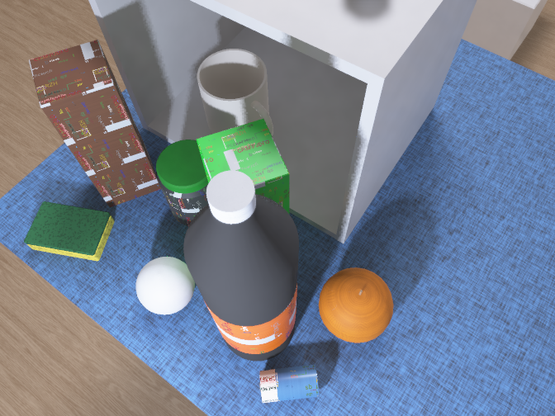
(1) is the battery at pixel (288, 383) closer than 230 millimeters to the camera
(yes/no)
Solution: no
(2) Distance from the battery at pixel (288, 383) to the ball at pixel (164, 286)? (Unit: mm) Roughly is fine. Number only.
Solution: 169
(3) How far away from the viewer does the ball at pixel (164, 286) sit? (Unit: mm) Roughly is fine. Number only.
Solution: 530
(4) What distance is the bottle at pixel (245, 266) from the camera at? (Unit: mm) Roughly is fine. Number only.
Solution: 331
(5) does pixel (67, 377) sit closer to the lens than pixel (88, 144) does
(yes/no)
Solution: no
(6) Distance from pixel (239, 349) to the jar at pixel (182, 179)? (Unit: mm) Roughly is fine. Number only.
Solution: 198
(7) Give the depth of the jar at pixel (182, 179) relative to the camera. (Unit: mm) Roughly is fine. Number only.
Solution: 549
